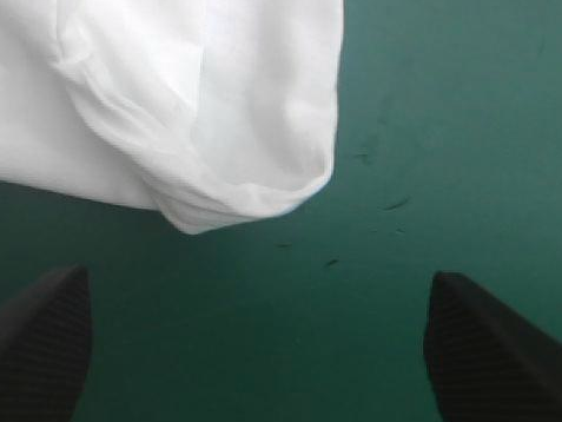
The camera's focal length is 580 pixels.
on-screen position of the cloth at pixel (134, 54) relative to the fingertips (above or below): above
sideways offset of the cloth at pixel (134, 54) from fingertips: 1.4 inches to the left
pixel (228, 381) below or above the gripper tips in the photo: below
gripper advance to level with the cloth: 2.6 inches
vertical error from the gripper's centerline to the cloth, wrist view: 1.6 inches up
